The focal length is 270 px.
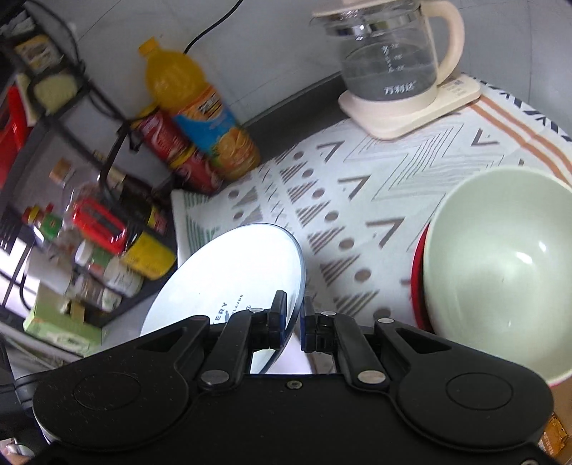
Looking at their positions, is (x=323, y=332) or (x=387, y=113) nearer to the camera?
(x=323, y=332)

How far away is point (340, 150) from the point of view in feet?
1.24

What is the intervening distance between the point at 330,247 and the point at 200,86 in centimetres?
29.0

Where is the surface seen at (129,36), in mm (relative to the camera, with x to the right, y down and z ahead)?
(-262, -318, 272)

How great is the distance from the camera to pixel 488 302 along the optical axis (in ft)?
0.57

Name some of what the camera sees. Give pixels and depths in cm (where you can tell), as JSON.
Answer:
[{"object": "pale green bowl", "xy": [501, 265], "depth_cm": 17.5}, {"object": "red bowl", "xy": [417, 279], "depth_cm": 16.7}, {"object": "cloth", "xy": [358, 186], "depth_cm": 33.5}, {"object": "glass kettle", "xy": [390, 61]}, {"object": "orange drink bottle", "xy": [200, 107], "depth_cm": 33.5}]

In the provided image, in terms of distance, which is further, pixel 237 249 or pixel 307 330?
pixel 237 249

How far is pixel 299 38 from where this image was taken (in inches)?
14.76

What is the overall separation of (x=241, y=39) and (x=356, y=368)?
1.554 ft

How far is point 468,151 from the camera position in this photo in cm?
28.3

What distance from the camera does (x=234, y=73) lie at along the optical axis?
0.39 metres

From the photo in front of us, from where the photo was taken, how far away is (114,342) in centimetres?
39.8

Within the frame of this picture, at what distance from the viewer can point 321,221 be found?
0.33 metres

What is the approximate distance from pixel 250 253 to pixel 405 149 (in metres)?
0.27

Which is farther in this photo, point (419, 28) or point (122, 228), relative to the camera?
point (122, 228)

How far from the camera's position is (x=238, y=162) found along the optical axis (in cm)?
42.4

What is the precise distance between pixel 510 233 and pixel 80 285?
1.988 ft

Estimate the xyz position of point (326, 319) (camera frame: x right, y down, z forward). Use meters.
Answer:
(0.013, 0.033, 0.100)
